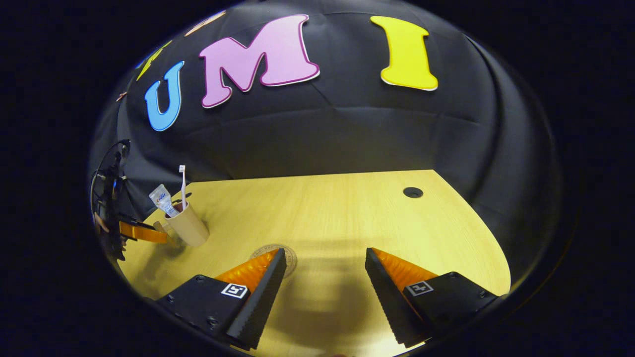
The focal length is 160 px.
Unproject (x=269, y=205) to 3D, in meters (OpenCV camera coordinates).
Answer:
(-0.124, 0.062, 0.382)

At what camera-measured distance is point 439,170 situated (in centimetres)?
43.0

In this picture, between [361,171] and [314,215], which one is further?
[361,171]

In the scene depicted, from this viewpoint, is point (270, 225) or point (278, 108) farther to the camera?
point (278, 108)

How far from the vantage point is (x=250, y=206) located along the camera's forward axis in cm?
38.2

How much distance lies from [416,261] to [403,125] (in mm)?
377

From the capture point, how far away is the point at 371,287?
0.16 metres

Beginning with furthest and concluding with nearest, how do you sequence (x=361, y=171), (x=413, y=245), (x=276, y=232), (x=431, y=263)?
1. (x=361, y=171)
2. (x=276, y=232)
3. (x=413, y=245)
4. (x=431, y=263)

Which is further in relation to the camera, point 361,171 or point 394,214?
point 361,171

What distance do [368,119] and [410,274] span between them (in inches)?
15.79

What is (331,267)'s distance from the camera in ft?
0.68

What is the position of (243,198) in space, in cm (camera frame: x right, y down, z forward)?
(-21.8, 4.9, 42.3)

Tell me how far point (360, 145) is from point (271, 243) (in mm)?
361

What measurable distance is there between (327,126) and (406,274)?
40.6cm

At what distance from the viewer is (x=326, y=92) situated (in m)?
0.34

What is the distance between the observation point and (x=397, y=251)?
0.21 metres

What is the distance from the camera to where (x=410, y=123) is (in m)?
0.36

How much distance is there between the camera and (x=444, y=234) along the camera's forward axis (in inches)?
8.36

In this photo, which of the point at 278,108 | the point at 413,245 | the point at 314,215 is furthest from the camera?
the point at 278,108

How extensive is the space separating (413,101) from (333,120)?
0.24m

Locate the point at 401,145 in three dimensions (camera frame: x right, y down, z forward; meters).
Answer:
(0.239, -0.124, 0.410)

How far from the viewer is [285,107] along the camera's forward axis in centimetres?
37.3

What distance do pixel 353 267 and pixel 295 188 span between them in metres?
0.30
